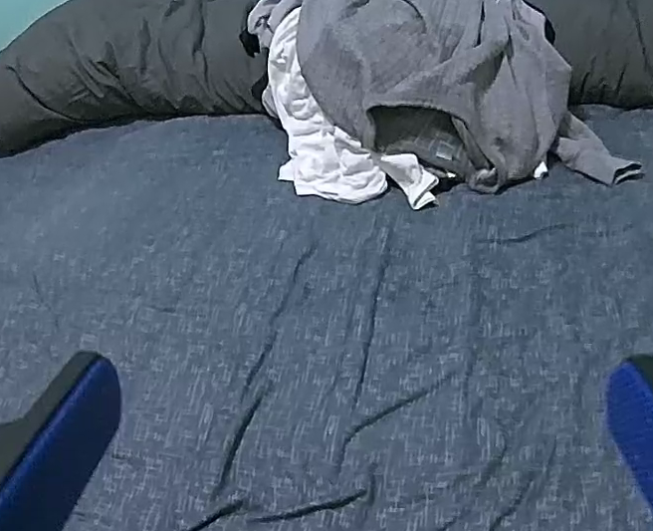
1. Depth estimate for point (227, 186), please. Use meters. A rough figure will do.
0.91
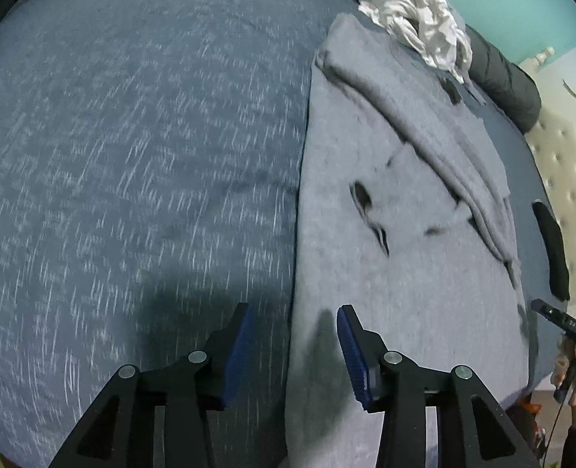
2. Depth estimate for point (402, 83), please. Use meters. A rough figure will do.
0.31
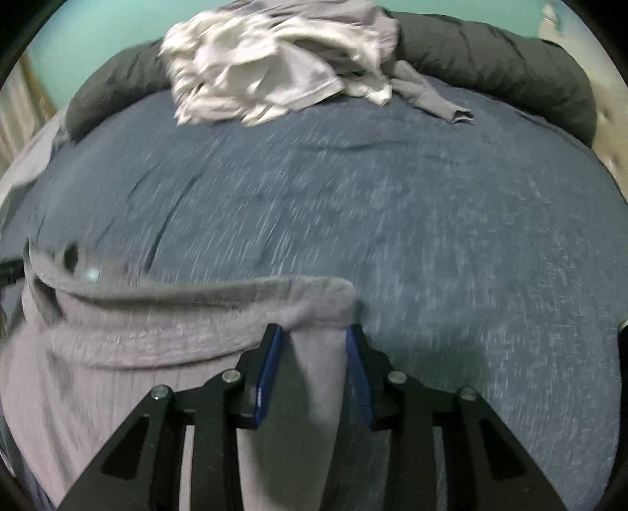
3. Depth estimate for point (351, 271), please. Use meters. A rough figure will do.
0.17
